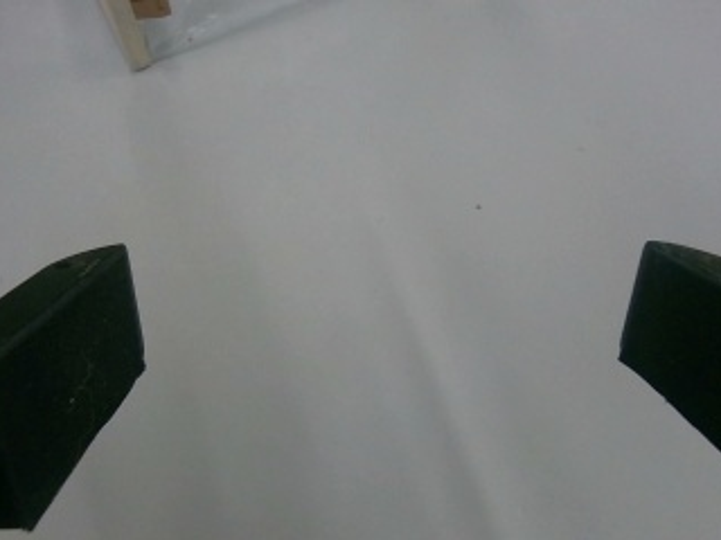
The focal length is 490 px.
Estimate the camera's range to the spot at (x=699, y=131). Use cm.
I'd say 24.1 cm.
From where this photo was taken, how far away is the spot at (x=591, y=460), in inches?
The spot at (x=591, y=460) sits about 7.8 in away.
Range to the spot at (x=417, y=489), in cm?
Around 19.8 cm.
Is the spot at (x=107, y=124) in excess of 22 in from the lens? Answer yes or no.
No
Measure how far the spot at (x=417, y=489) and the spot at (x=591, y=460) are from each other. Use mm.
I get 71 mm.
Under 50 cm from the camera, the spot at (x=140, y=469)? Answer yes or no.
Yes
